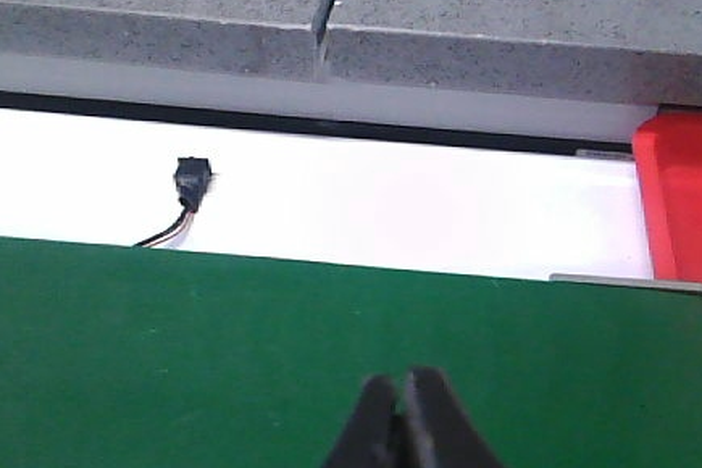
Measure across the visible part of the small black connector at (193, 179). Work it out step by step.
Actual size ≈ 3.6 cm
Endpoints: (193, 158), (193, 212)
Apparent size = 212 - 158 = 54 px
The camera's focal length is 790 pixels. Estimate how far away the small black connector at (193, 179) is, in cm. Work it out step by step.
Distance from the camera = focal length × actual size / apparent size = 790 × 3.6 / 54 = 52.7 cm
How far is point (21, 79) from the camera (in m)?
0.576
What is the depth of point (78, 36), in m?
0.521
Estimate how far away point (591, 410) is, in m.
0.336
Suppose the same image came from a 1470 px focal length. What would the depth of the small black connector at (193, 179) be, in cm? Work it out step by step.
Distance from the camera = focal length × actual size / apparent size = 1470 × 3.6 / 54 = 98.0 cm
